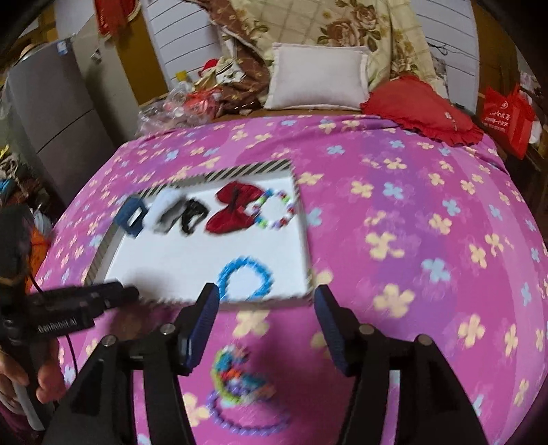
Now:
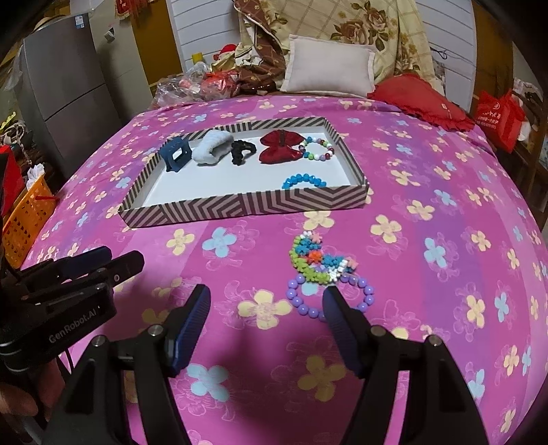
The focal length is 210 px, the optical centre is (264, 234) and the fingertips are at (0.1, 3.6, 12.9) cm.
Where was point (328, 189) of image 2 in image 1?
[254, 303]
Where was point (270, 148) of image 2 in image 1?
[220, 212]
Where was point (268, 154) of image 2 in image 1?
[214, 224]
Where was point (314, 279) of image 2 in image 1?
[227, 398]
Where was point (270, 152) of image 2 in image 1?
[217, 219]
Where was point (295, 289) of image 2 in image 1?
[213, 402]
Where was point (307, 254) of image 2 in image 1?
[226, 371]
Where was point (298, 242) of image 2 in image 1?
[219, 358]
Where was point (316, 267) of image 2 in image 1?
[235, 383]
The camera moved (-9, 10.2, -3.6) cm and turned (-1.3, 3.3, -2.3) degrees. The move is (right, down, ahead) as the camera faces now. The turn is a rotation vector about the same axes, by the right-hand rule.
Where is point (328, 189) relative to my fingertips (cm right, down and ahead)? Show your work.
Same point in image 1: (254, 303)
Lens distortion: small
With the camera's turn undone = (254, 303) rotated by (1.3, -3.3, 2.3) degrees = (239, 297)
Shift in y = 297 - 189 = 108 px
Pixels from centre = 297 - 234 = 63 px
Depth = (focal length × move down - pixels from centre × move ahead) / shift = (210 × 10.2 - 63 × (-3.6)) / 108 = (2142 - (-226.8)) / 108 = 2368.8 / 108 = 21.9 cm
Right of the camera ≈ 7.0 cm
Down from the camera ≈ -4.9 cm
Offset = (right, down, depth) - fingertips = (7.0, -4.9, 21.9) - (0.1, 3.6, 12.9) = (6.9, -8.5, 9.0) cm
If I closed now, would that point be between the fingertips? no
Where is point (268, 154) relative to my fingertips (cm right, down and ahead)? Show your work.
Same point in image 1: (214, 224)
Lens distortion: small
With the camera's turn undone = (214, 224) rotated by (1.3, -3.3, 2.3) degrees = (201, 217)
Shift in x = 201 - 268 = -67 px
Pixels from centre = 201 - 264 = -63 px
Depth = (focal length × move right - pixels from centre × move ahead) / shift = (210 × (-9) - (-63) × (-3.6)) / (-67) = (-1890 - 226.8) / (-67) = -2116.8 / (-67) = 31.6 cm
Right of the camera ≈ 0.5 cm
Down from the camera ≈ -12.6 cm
Offset = (right, down, depth) - fingertips = (0.5, -12.6, 31.6) - (0.1, 3.6, 12.9) = (0.4, -16.2, 18.7) cm
If I closed now, would that point be between the fingertips? no
